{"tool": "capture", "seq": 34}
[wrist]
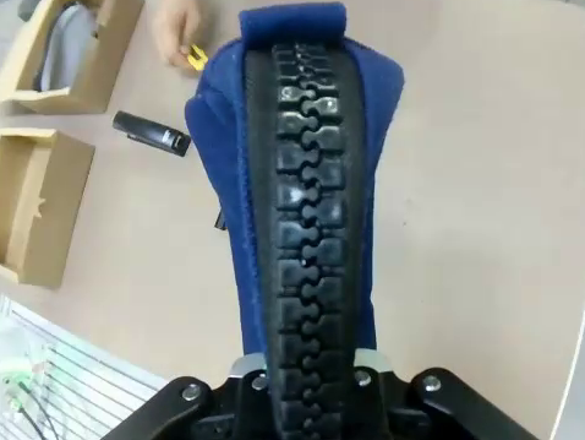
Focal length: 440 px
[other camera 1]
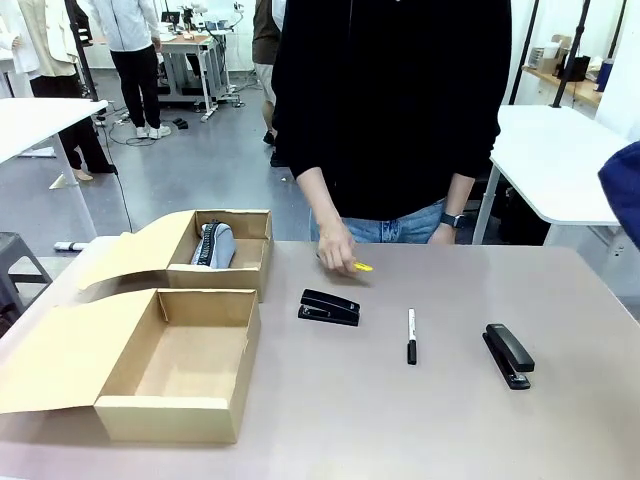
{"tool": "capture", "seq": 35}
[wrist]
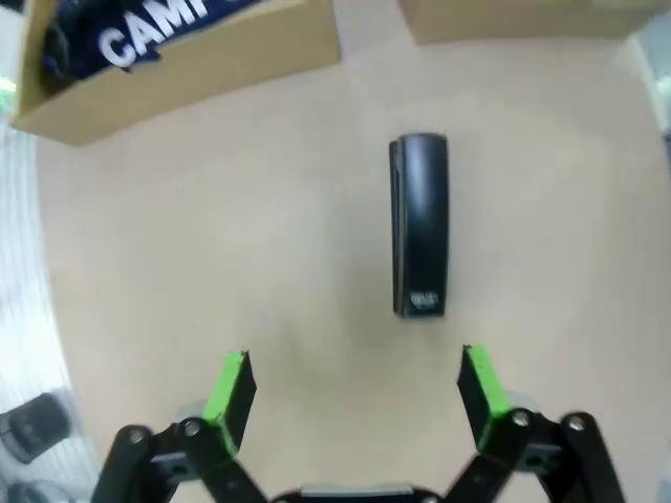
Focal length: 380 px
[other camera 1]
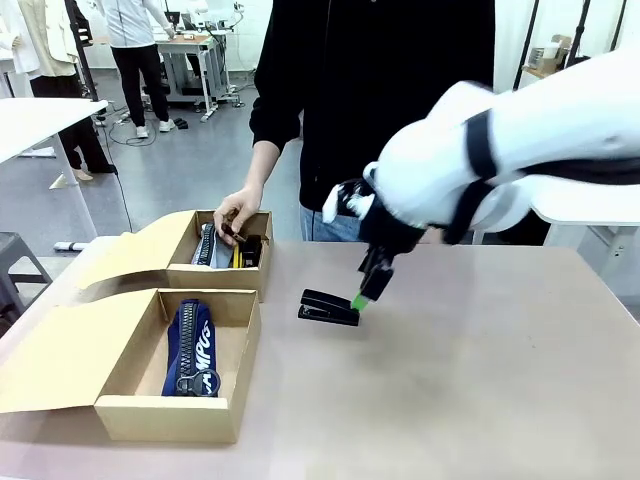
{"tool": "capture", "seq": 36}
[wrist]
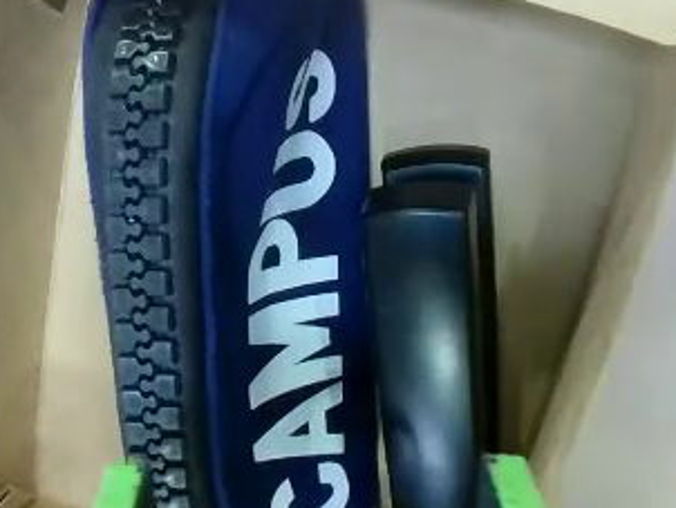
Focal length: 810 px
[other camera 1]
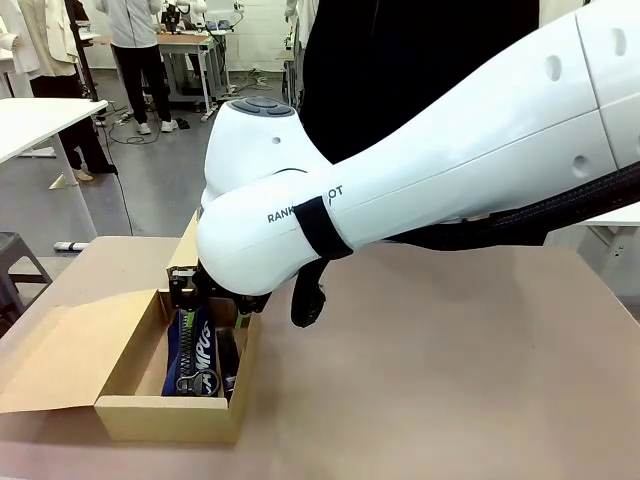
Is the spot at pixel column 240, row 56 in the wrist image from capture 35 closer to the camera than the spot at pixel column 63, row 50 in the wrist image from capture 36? yes
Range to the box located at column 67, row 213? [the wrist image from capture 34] 0.635 metres
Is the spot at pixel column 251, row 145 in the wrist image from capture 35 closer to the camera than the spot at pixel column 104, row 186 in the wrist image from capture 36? no
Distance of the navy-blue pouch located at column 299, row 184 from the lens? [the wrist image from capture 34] 0.080 metres
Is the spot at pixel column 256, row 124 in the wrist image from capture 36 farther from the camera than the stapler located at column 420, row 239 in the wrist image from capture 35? no
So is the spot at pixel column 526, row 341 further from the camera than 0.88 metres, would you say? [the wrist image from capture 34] no
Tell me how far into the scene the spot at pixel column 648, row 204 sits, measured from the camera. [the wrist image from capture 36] 0.166 metres
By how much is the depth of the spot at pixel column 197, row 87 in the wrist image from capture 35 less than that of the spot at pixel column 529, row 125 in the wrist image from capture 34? 0.211 metres
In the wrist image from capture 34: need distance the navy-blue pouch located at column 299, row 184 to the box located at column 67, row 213 0.660 metres
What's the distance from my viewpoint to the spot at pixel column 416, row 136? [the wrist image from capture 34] 0.496 metres
